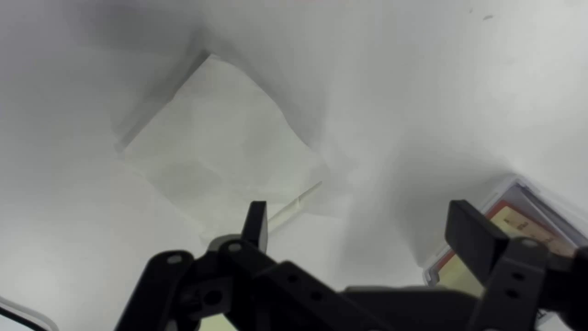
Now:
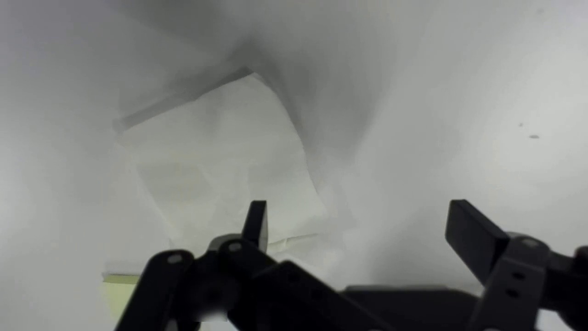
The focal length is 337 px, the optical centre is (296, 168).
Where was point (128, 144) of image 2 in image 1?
[132, 159]
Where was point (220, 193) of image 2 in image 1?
[225, 177]
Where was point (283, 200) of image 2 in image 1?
[281, 165]
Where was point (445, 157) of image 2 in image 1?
[412, 73]
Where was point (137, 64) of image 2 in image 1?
[114, 85]
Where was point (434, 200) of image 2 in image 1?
[418, 117]
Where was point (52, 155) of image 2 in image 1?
[75, 190]
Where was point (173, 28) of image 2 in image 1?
[132, 42]
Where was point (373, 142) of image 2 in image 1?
[341, 82]
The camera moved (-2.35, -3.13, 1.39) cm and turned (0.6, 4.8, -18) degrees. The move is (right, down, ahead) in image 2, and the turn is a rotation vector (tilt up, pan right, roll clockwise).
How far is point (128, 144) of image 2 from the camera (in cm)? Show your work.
In image 1: (132, 159)
Lens distortion: small
Corrected for the turn = (132, 159) rotated by (-0.6, -4.8, 18) degrees = (107, 105)
Disparity in y = 105 - 144 = -39 px
Pixels from centre = 105 - 168 = -63 px
Depth = (focal length · move down - pixels from centre · move ahead) / disparity = (337 · (-3.13) - (-63) · 1.39) / (-39) = (-1054.81 - (-87.57)) / (-39) = -967.24 / (-39) = 24.8 cm
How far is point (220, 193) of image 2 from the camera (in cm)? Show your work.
In image 1: (225, 177)
Lens distortion: small
Corrected for the turn = (225, 177) rotated by (-0.6, -4.8, 18) degrees = (196, 153)
Disparity in y = 153 - 193 = -40 px
Pixels from centre = 153 - 168 = -15 px
Depth = (focal length · move down - pixels from centre · move ahead) / disparity = (337 · (-3.13) - (-15) · 1.39) / (-40) = (-1054.81 - (-20.85)) / (-40) = -1033.96 / (-40) = 25.8 cm
